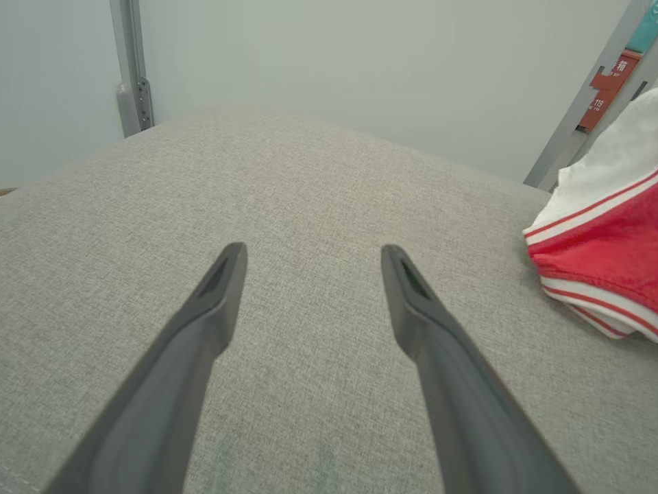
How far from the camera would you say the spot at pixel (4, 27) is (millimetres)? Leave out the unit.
454
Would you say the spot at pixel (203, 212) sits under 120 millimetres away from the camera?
No
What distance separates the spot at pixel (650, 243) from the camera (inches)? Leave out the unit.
9.1
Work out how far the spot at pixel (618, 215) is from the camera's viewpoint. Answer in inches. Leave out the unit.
9.3
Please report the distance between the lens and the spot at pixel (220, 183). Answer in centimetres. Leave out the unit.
29.7
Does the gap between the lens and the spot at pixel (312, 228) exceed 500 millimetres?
No
